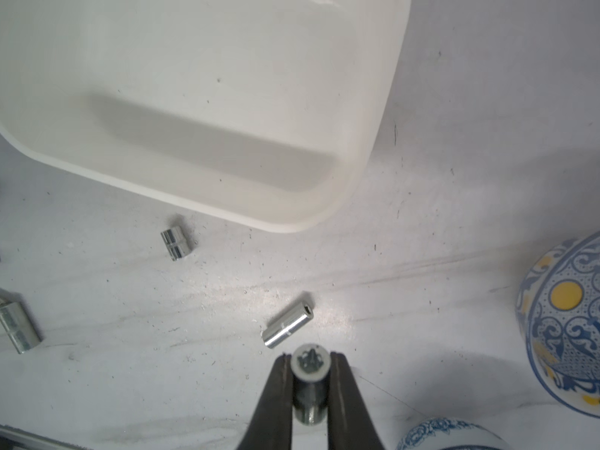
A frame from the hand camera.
<question>Where along the depth axis is the surface at (114, 237), counting from the camera in millimeters?</question>
<answer>approximately 244 millimeters</answer>
<question>the depth at the surface at (411, 120) in millimeters?</question>
<answer>approximately 189 millimeters</answer>
<question>How do the surface at (300, 234) and the surface at (226, 418) compare, which is closer to the camera?</question>
<answer>the surface at (300, 234)</answer>
<question>Tell me how far into the scene the surface at (34, 258) sits, measured from the camera. I need it in millimeters.</question>
<answer>approximately 260 millimeters</answer>
<question>distance the surface at (411, 120) and the surface at (487, 192)
I need it in millimeters.</question>
<answer>approximately 80 millimeters</answer>
<question>Please tell me the depth of the surface at (72, 217) as seen from the camera. I need it in millimeters.</question>
<answer>approximately 247 millimeters</answer>
